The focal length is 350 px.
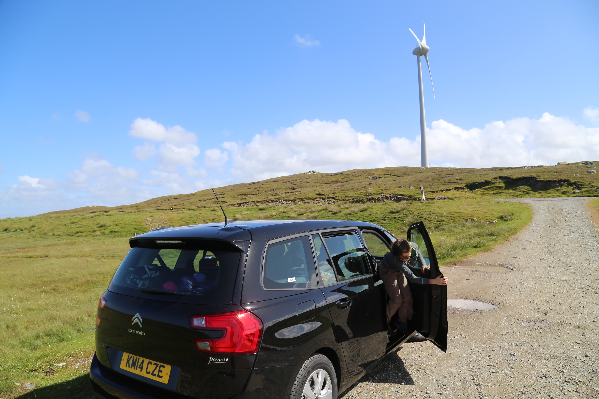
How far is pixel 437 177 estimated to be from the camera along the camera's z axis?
7800 cm

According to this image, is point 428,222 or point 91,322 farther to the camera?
point 428,222

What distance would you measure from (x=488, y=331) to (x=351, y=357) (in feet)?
10.6

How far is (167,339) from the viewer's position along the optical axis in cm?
243

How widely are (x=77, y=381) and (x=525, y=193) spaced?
6106cm

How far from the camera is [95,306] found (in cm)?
839

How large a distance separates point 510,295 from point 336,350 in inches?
230

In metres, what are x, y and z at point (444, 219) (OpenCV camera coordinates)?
(10.61, 1.44, 25.38)

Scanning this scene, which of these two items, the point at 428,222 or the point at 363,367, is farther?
the point at 428,222

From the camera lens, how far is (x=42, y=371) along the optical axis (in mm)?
4266

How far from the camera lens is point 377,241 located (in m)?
4.75

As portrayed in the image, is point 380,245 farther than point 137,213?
No

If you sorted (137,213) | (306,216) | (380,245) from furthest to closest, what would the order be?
1. (137,213)
2. (306,216)
3. (380,245)

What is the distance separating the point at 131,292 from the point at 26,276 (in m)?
13.9

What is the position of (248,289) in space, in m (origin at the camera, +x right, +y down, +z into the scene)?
(-0.37, 0.64, 2.48)

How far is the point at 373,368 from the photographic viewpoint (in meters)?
3.62

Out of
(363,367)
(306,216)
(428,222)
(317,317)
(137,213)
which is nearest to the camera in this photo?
(317,317)

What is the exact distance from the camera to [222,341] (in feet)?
7.50

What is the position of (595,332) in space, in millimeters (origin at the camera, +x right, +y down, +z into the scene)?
(4182, 1885, 4902)

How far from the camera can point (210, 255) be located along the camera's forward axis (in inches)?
104

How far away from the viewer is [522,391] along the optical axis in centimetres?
357

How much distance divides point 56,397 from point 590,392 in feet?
17.8

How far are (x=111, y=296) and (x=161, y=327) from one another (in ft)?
2.61
